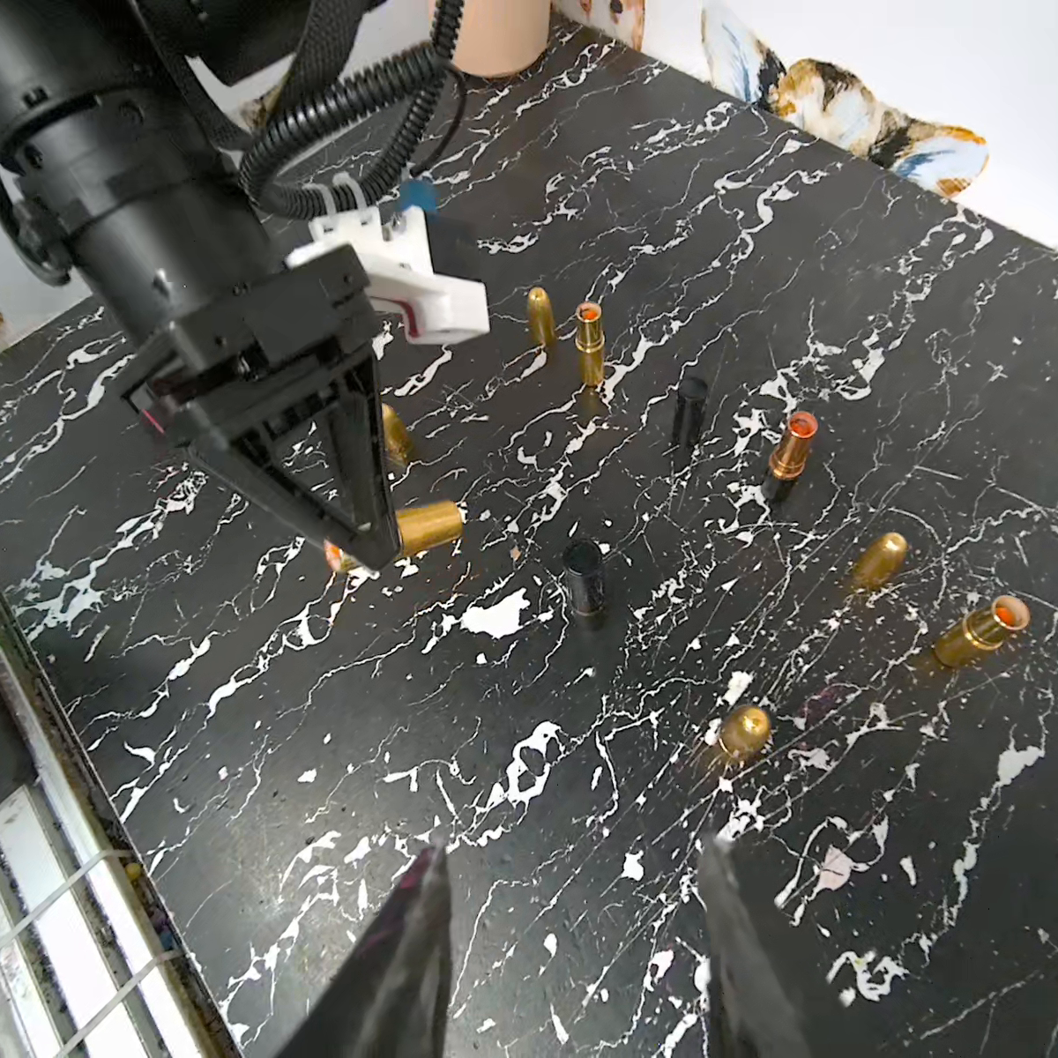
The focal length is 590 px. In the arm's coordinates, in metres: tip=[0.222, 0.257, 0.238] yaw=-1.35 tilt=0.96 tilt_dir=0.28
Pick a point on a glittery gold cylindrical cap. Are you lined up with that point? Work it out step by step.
Glittery gold cylindrical cap: pixel (878, 563)
Where the gripper would land if lowered vertically: (615, 876)
Offset right in the picture: about 0.150 m
Offset up in the picture: about 0.146 m
Picture right, in the arm's axes = (cos(yaw), sin(yaw)) = (cos(-1.35), sin(-1.35)) = (0.219, -0.976)
Picture up, in the arm's axes = (-sin(yaw), cos(yaw)) = (0.976, 0.219)
Move = offset right * picture right + offset up * picture up = 0.150 * (0.219, -0.976) + 0.146 * (0.976, 0.219) = (0.175, -0.114) m
New position = tip + move = (0.222, 0.257) + (0.175, -0.114) = (0.397, 0.143) m
Length of the move = sqrt(0.175^2 + (-0.114)^2) = 0.209 m
Lined up (within 0.02 m)? 0.209 >= 0.02, so no
